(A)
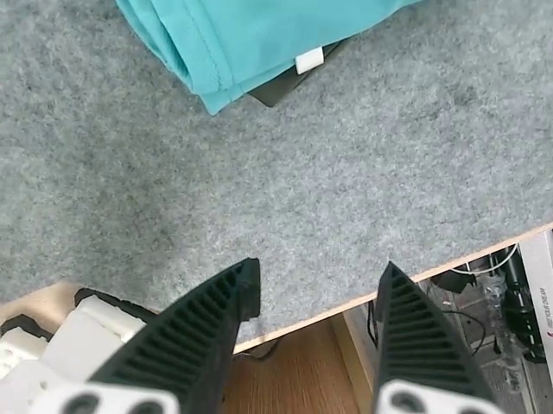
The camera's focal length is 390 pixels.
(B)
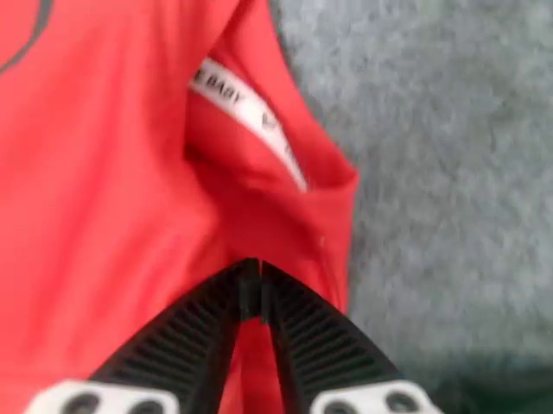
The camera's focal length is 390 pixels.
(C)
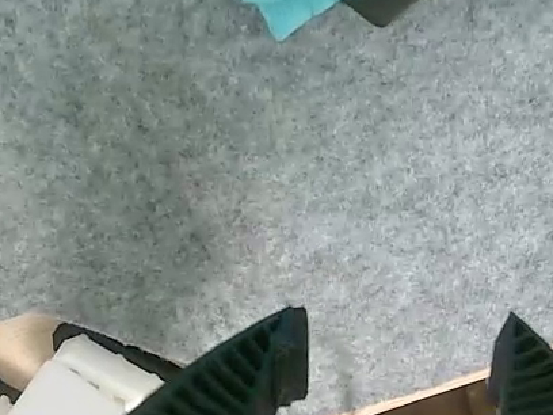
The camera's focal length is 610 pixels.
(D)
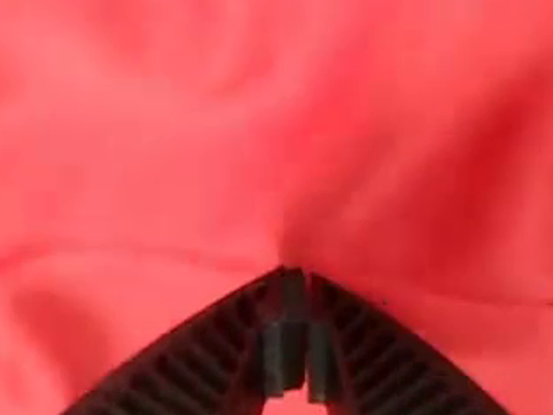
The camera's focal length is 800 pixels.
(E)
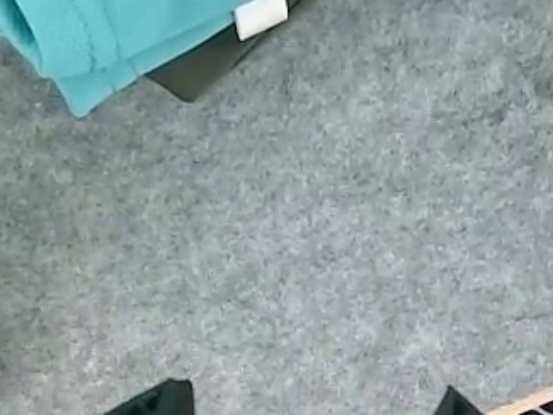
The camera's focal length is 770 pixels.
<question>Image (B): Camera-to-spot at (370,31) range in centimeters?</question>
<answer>About 12.4 cm.</answer>
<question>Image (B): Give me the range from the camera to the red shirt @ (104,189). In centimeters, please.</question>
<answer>About 11.9 cm.</answer>
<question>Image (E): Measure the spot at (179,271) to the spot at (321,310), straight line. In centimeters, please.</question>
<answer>About 4.9 cm.</answer>
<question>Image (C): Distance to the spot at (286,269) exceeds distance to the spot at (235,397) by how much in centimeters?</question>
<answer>About 12.6 cm.</answer>
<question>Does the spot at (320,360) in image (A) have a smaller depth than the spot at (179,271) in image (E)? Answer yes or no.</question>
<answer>No.</answer>
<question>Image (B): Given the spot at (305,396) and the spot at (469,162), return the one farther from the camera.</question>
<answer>The spot at (469,162).</answer>
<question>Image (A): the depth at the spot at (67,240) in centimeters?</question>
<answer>About 23.1 cm.</answer>
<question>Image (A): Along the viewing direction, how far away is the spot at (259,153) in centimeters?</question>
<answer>About 22.7 cm.</answer>
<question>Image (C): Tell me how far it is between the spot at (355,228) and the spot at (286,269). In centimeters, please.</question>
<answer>About 3.1 cm.</answer>
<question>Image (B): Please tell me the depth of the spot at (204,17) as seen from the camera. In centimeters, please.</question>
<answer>About 11.2 cm.</answer>
